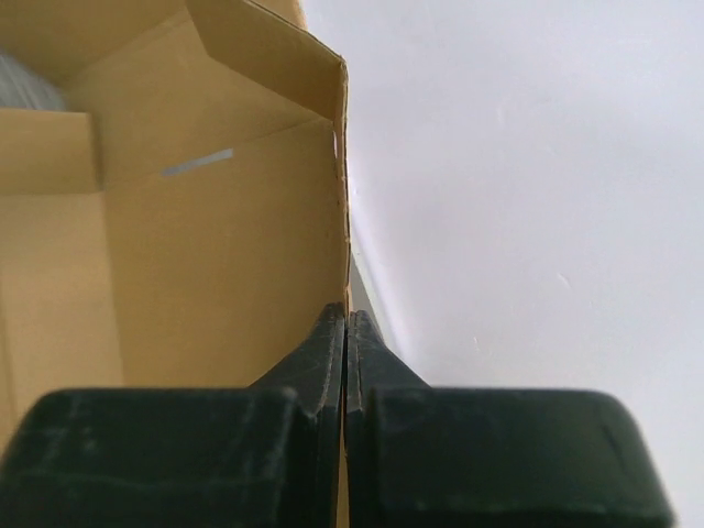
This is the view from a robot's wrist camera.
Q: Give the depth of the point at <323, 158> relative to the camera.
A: 19.1 cm.
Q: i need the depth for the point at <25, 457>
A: 3.1 cm.
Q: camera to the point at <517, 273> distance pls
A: 44.6 cm.
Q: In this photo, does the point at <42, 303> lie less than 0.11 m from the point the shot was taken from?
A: No.
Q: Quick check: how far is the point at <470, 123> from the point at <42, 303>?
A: 36.9 cm.
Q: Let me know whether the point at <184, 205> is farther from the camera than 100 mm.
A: Yes.
